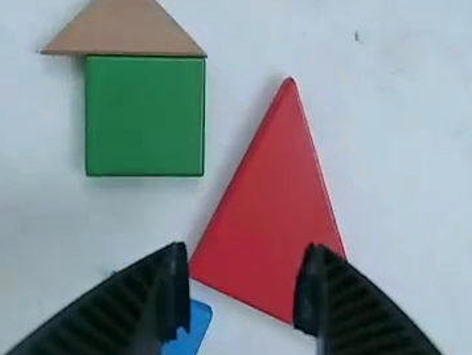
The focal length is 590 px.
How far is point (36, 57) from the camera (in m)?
0.18
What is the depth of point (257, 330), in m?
0.20
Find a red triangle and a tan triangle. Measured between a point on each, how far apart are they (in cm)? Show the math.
Red triangle: pixel (267, 211), depth ~ 18.5 cm
Tan triangle: pixel (126, 23), depth ~ 17.4 cm
Gap in the image plane ~ 7.0 cm
Depth gap = 18.5 - 17.4 = 1.1 cm
Straight-line distance = sqrt(gap in the image plane**2 + depth gap**2) = sqrt(7.0**2 + 1.1**2) = 7.1 cm
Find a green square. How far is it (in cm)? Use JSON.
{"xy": [144, 114], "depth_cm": 17.7}
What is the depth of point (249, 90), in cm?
18.7
